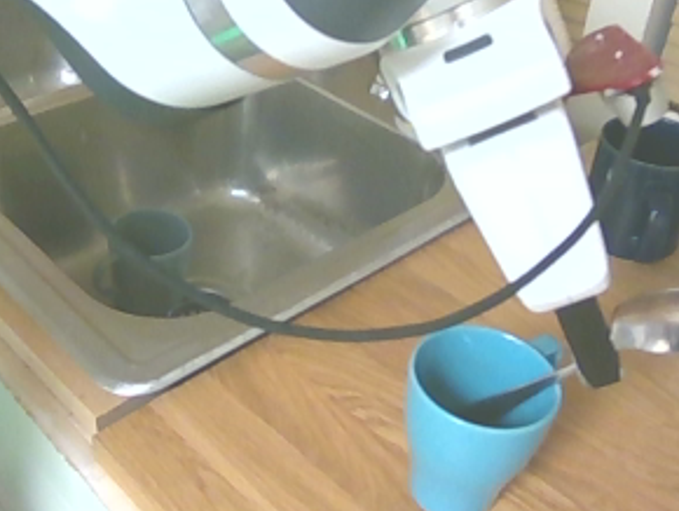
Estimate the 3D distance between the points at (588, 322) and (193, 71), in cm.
24.1
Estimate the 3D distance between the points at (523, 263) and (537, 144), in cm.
4.8
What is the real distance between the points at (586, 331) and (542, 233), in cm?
12.7
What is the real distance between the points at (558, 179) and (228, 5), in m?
0.145
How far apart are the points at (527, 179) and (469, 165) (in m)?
0.023
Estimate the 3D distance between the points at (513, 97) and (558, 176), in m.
0.036
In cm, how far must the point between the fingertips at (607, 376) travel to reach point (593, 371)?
1.5
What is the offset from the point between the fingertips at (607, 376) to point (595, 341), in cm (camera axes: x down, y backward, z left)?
-2.1, 1.8, 1.4
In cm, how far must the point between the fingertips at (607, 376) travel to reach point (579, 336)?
3.7
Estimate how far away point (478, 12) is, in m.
0.395
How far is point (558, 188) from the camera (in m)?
0.361
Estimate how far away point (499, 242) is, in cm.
37.2
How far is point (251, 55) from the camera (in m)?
0.360
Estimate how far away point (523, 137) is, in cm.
36.5
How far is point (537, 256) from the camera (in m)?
0.370
